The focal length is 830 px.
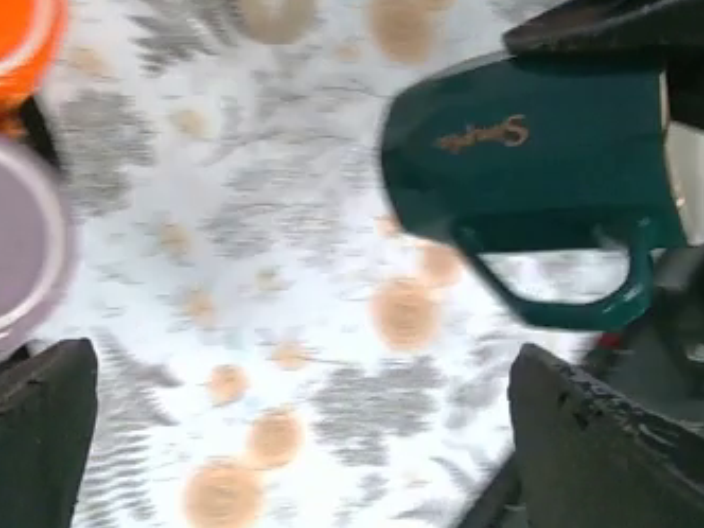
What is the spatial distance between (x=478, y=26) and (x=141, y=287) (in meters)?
0.281

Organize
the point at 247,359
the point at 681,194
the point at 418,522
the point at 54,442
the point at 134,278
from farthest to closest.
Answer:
the point at 418,522
the point at 247,359
the point at 134,278
the point at 681,194
the point at 54,442

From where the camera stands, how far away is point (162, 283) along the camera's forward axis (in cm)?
40.5

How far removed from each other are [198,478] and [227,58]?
21.8 centimetres

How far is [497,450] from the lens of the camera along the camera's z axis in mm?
501

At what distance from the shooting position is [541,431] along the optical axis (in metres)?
0.131

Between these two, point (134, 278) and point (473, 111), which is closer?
point (473, 111)

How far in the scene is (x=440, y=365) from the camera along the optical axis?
1.597ft

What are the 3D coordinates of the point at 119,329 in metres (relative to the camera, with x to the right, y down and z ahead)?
(-0.112, 0.031, 0.392)

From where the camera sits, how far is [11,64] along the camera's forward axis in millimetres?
297

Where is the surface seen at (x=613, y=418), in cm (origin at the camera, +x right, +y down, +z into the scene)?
(3.3, 2.0, 10.6)

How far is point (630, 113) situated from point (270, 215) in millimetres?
221

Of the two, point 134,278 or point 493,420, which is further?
point 493,420

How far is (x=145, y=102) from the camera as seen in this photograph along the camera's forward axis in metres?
0.412

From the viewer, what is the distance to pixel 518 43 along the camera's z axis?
0.958 ft

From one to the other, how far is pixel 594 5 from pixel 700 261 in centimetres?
36.6

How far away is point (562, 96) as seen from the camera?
10.94 inches

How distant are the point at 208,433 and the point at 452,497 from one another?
0.510ft

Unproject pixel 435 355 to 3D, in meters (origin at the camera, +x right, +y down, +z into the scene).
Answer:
(0.048, 0.053, 0.486)

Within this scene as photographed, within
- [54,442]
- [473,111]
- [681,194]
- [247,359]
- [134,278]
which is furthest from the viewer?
[247,359]

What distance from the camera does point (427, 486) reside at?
0.472m

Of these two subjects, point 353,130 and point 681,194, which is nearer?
point 681,194

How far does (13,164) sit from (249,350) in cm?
17.0
